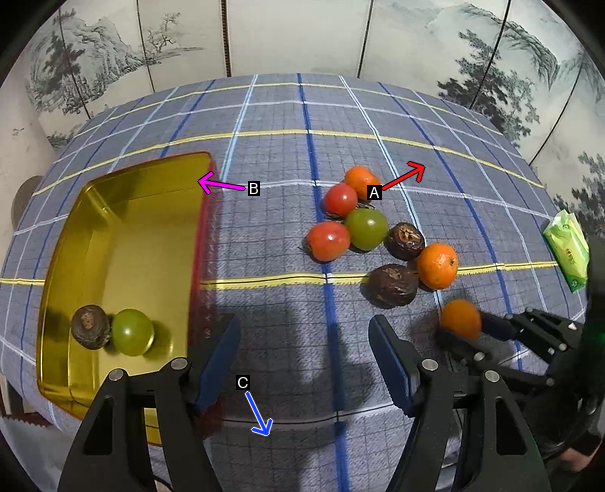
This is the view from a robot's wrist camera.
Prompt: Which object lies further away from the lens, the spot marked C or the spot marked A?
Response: Probably the spot marked A.

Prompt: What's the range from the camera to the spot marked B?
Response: About 220 millimetres from the camera.

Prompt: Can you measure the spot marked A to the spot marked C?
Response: It comes to 345 millimetres.

